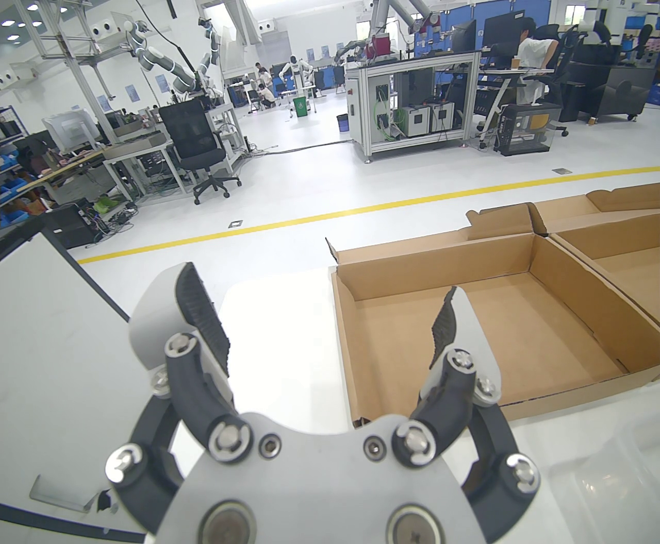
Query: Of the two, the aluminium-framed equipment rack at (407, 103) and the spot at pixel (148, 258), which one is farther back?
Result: The aluminium-framed equipment rack at (407, 103).
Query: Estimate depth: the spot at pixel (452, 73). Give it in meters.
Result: Approximately 2.89 m.
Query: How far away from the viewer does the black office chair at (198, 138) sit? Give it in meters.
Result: Approximately 2.68 m.
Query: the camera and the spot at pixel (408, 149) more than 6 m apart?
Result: Nope.
